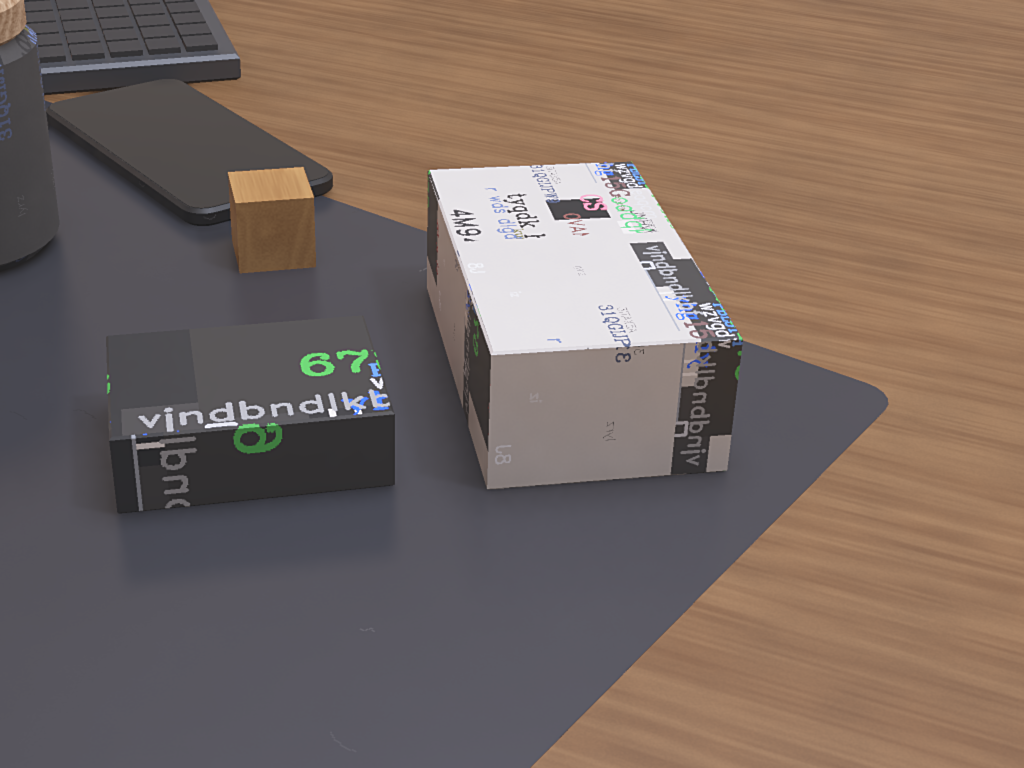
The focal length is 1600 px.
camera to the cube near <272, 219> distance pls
0.631 m.
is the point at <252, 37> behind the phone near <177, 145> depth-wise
Yes.
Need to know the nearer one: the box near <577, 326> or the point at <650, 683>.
The point at <650, 683>.
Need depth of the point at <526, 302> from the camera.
0.517 m.
